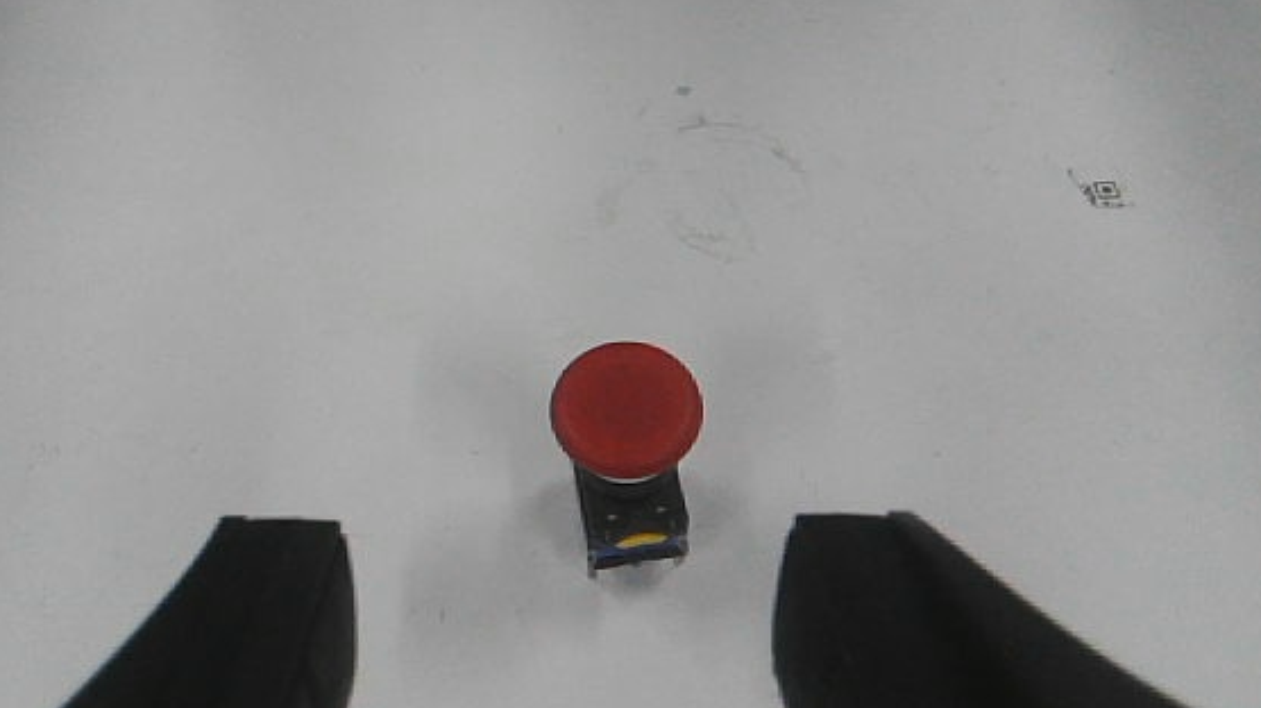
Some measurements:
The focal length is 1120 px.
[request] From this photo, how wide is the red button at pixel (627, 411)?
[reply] Something like 1.5 inches.
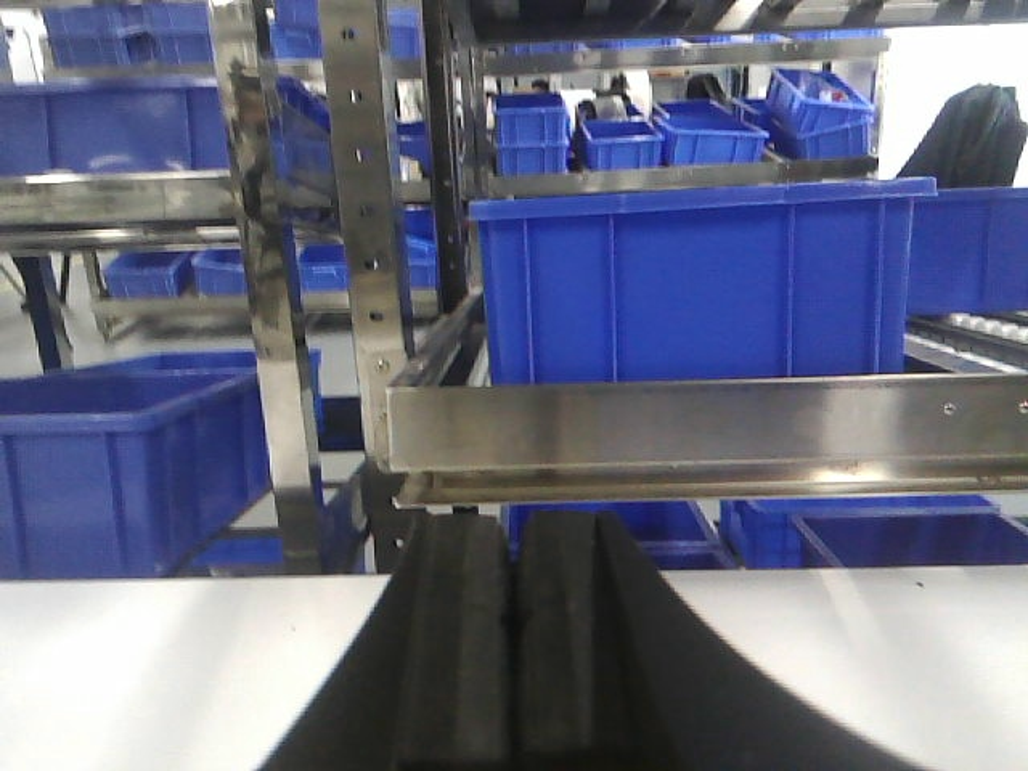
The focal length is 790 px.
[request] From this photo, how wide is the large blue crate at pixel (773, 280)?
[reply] Something like 5.8 inches.
